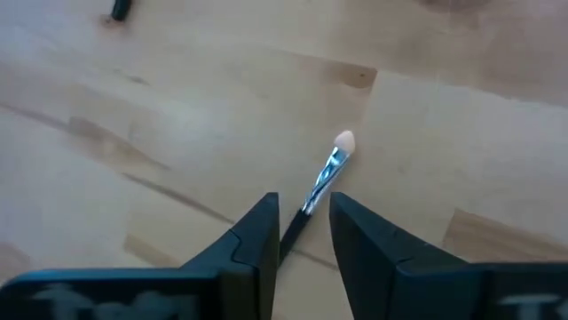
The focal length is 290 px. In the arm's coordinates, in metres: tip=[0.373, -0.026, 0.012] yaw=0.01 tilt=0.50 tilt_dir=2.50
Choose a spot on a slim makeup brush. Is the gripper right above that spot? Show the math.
Slim makeup brush: at (343, 141)
Going straight down, the gripper lands at: (325, 197)
Gap right in the picture ≈ 0.007 m
Gap up in the picture ≈ 0.025 m
Picture right, in the arm's axes = (cos(yaw), sin(yaw)) = (cos(0.01), sin(0.01)) = (1.000, 0.010)
Picture up, in the arm's axes = (-sin(yaw), cos(yaw)) = (-0.010, 1.000)
Move = gap right × picture right + gap up × picture up = 0.007 × (1.000, 0.010) + 0.025 × (-0.010, 1.000) = (0.007, 0.025) m
Goal = tip + move = (0.373, -0.026) + (0.007, 0.025) = (0.380, -0.001) m
Length of the move = √(0.007² + 0.025²) = 0.026 m
Lined up (within 0.02 m)? 0.026 ≥ 0.02, so no
